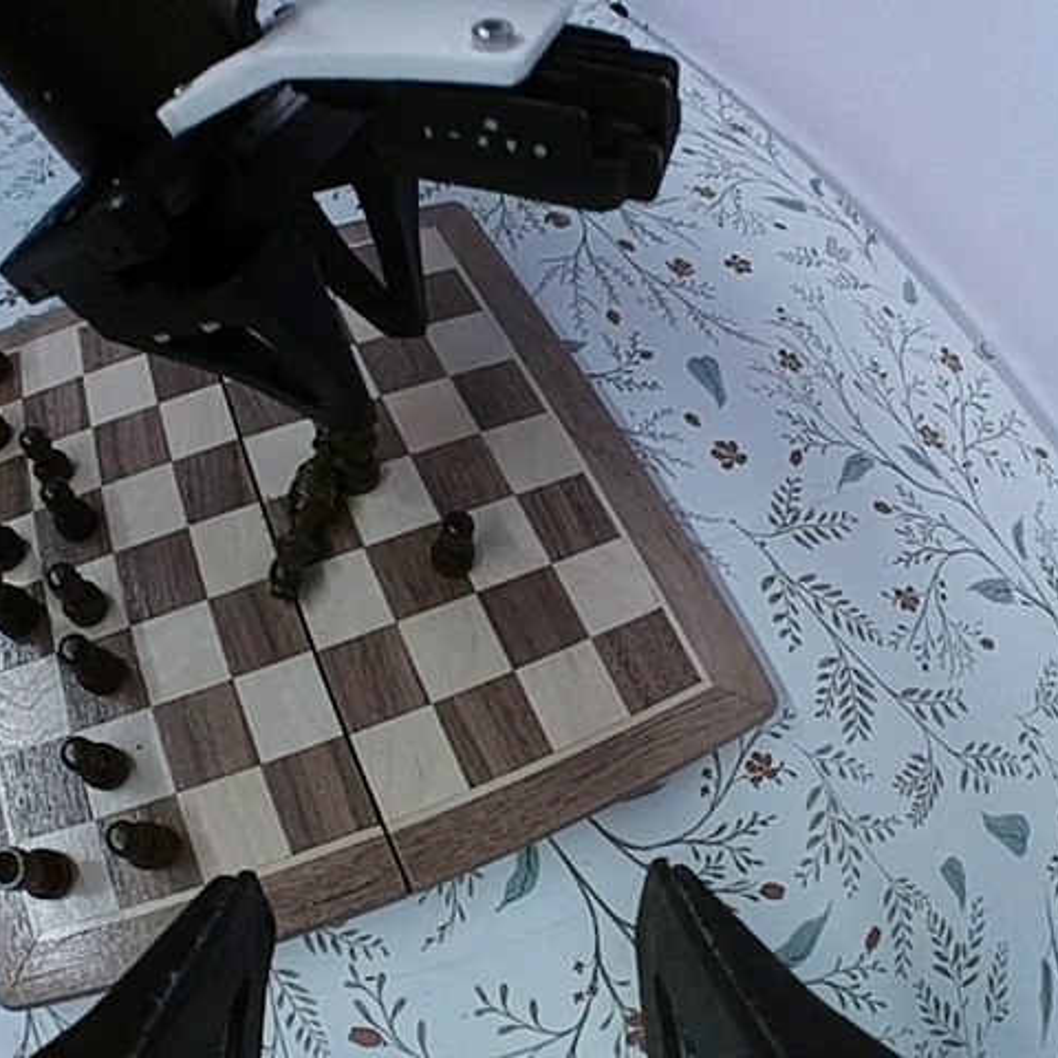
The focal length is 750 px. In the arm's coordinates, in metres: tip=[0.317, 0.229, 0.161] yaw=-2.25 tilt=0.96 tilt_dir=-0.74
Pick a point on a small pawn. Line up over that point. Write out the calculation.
Small pawn: at (150, 847)
Where the gripper would land: (416, 912)
Offset right in the image ≈ -0.079 m
Offset up in the image ≈ 0.016 m
Image right, in the arm's axes = (cos(yaw), sin(yaw)) = (cos(-2.25), sin(-2.25)) = (-0.628, -0.778)
Image up, in the arm's axes = (-sin(yaw), cos(yaw)) = (0.778, -0.628)
Move = offset right * image right + offset up * image up = -0.079 * (-0.628, -0.778) + 0.016 * (0.778, -0.628) = (0.062, 0.051) m
Goal = tip + move = (0.317, 0.229) + (0.062, 0.051) = (0.379, 0.280) m
Distance to move = sqrt(0.062^2 + 0.051^2) = 0.080 m
Lined up to begin with (within 0.02 m)? 0.080 >= 0.02, so no
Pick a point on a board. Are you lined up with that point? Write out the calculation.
Board: at (351, 743)
Where the gripper would land: (416, 912)
Offset right in the image ≈ -0.020 m
Offset up in the image ≈ 0.053 m
Image right, in the arm's axes = (cos(yaw), sin(yaw)) = (cos(-2.25), sin(-2.25)) = (-0.628, -0.778)
Image up, in the arm's axes = (-sin(yaw), cos(yaw)) = (0.778, -0.628)
Move = offset right * image right + offset up * image up = -0.020 * (-0.628, -0.778) + 0.053 * (0.778, -0.628) = (0.054, -0.018) m
Goal = tip + move = (0.317, 0.229) + (0.054, -0.018) = (0.371, 0.211) m
Distance to move = sqrt(0.054^2 + (-0.018)^2) = 0.057 m
Lined up (within 0.02 m)? 0.057 >= 0.02, so no
